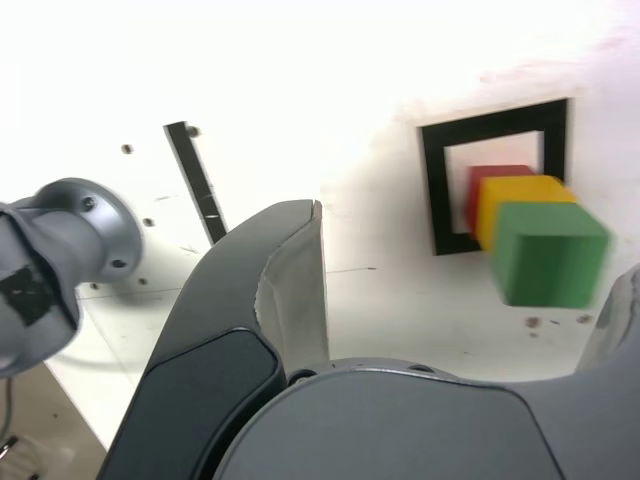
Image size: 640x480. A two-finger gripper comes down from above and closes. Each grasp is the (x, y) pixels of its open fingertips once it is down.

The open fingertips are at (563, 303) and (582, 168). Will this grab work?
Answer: Yes

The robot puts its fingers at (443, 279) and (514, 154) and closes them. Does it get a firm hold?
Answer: No

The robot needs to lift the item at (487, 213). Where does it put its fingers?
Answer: [[479, 284], [576, 179]]

